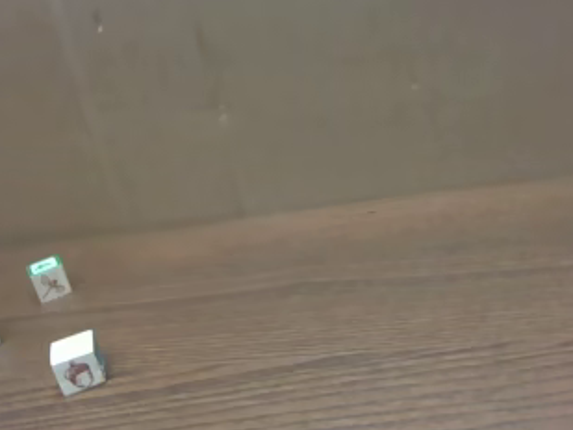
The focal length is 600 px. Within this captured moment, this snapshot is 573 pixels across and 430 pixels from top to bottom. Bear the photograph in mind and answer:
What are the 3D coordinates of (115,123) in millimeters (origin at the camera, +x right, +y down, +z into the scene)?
(-178, -96, 631)

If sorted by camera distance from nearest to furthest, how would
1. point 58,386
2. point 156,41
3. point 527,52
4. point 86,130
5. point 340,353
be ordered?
point 340,353 < point 58,386 < point 527,52 < point 156,41 < point 86,130

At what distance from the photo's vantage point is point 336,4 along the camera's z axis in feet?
1.792

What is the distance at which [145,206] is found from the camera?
670 mm

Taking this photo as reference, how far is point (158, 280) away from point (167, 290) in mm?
26

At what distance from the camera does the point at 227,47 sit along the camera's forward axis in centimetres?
57.8

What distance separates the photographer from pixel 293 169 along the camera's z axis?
62.2 centimetres

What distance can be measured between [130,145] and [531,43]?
40.4cm

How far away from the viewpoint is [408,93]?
570 millimetres

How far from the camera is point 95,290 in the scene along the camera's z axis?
0.565 meters

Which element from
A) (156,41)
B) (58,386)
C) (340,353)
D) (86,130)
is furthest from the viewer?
(86,130)

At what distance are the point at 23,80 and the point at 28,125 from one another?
48mm

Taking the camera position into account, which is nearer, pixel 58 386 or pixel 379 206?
pixel 58 386

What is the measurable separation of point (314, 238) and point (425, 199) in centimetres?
12.1

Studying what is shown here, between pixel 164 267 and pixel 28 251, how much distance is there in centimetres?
20.5

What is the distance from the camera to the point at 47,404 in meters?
0.421

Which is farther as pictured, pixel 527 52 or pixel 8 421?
pixel 527 52

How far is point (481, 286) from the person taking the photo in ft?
1.469

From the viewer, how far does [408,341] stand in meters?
0.405

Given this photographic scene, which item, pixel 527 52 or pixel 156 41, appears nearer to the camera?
pixel 527 52

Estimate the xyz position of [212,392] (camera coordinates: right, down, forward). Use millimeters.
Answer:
(-49, 118, 399)

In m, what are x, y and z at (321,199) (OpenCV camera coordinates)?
(0.037, -0.016, 0.632)

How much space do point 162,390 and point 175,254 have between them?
210 mm
